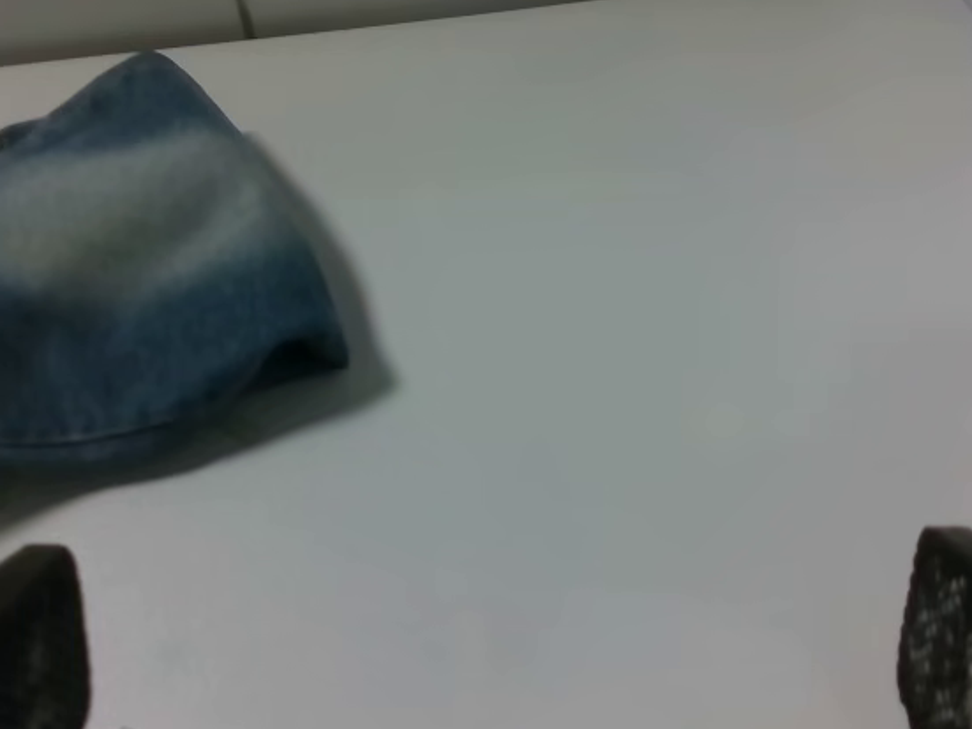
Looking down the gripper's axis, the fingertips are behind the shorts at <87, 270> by 363mm.
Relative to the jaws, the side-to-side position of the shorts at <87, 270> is 168mm to the left.
